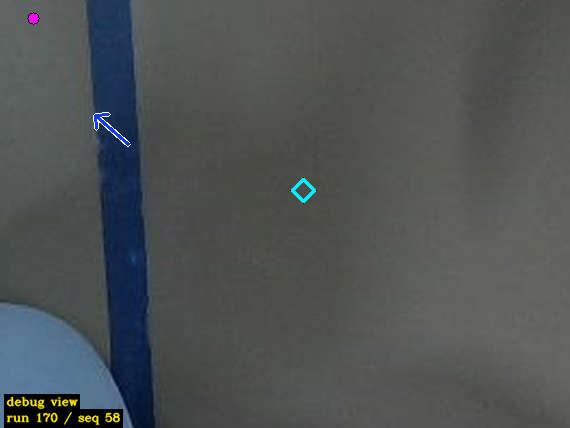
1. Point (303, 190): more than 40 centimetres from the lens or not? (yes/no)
no
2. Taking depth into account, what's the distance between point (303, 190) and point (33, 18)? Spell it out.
seven centimetres
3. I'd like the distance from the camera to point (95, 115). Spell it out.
twenty-one centimetres
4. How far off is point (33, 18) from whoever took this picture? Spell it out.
twenty-one centimetres
